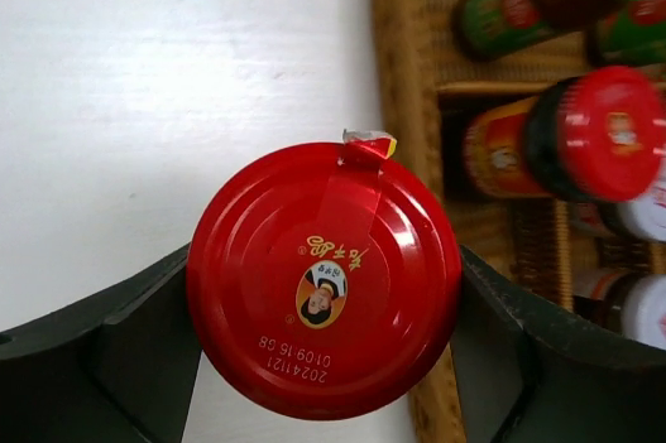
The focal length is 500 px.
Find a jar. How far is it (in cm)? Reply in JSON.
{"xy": [325, 265], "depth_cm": 11.1}
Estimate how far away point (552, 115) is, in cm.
24.0
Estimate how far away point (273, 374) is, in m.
0.108
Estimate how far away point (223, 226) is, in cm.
11.3
